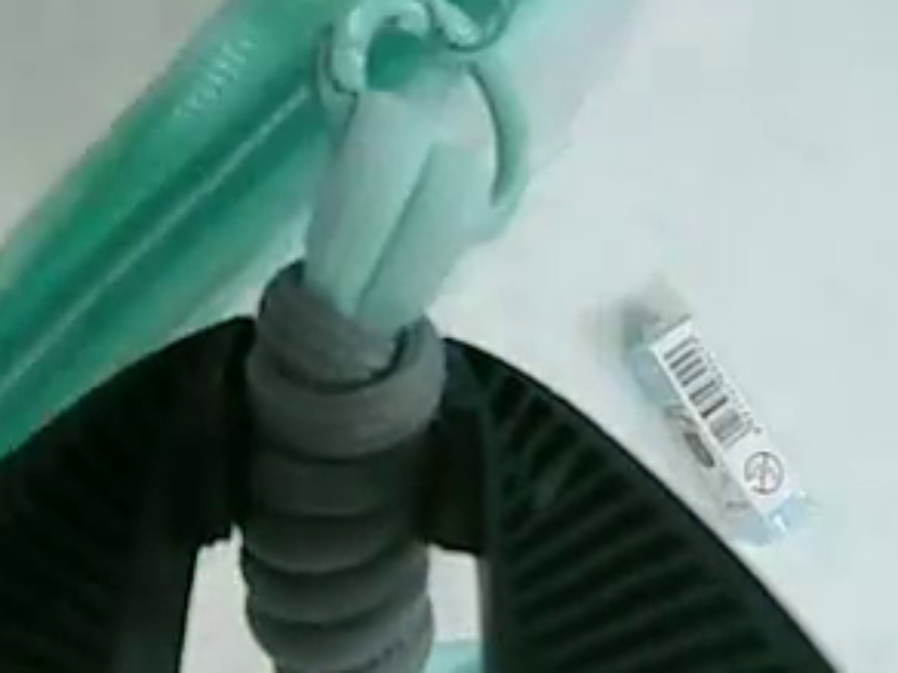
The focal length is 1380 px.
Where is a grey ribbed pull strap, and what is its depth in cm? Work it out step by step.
Position in the image: (339, 388)
Edges: (250, 491), (413, 499)
Size in pixels = √((413 - 250)² + (499 - 491)²) = 163 px
True size ≈ 1.4 cm
Depth = focal length × true size / size in pixels = 1380 × 1.4 / 163 = 11.9 cm
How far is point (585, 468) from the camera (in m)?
0.11
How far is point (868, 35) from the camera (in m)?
0.39
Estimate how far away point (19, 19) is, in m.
0.33
